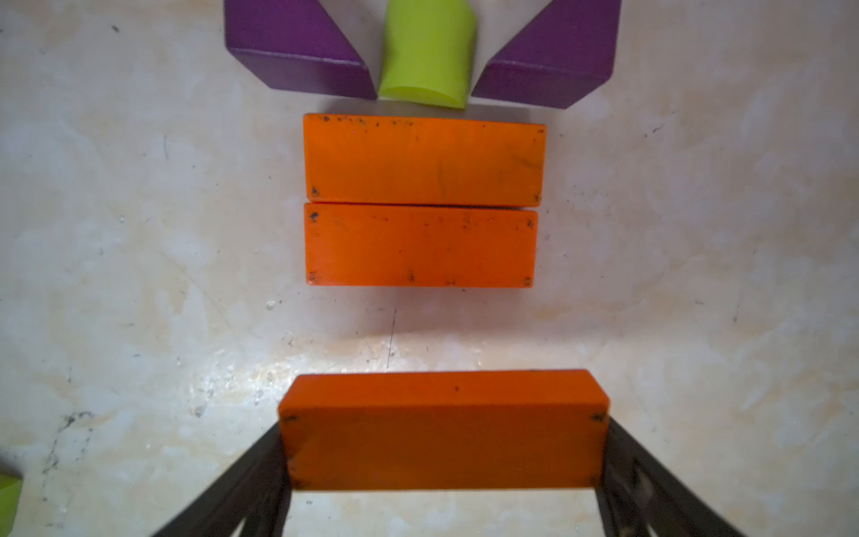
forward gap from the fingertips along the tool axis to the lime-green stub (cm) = 7
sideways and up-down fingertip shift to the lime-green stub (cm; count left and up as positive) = [0, 10]
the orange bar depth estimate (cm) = 8
